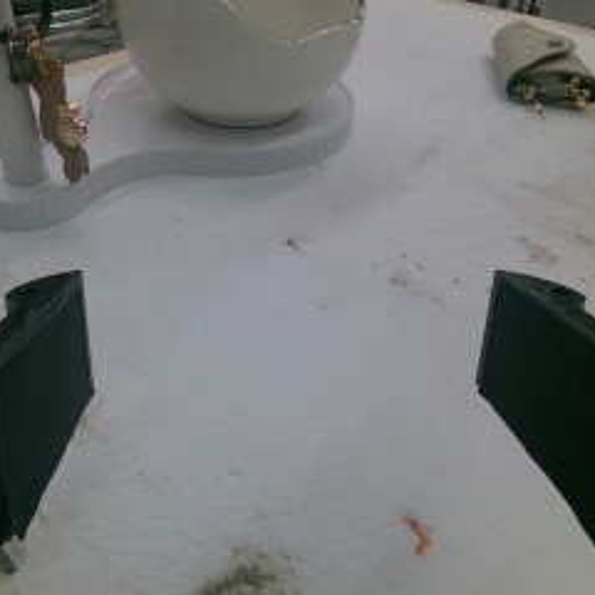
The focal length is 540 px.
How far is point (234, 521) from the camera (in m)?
0.15
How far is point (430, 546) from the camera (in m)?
0.15
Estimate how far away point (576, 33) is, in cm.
56.0
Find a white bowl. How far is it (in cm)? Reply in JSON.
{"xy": [239, 58], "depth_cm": 25.9}
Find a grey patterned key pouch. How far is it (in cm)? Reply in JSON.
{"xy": [546, 75], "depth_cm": 39.2}
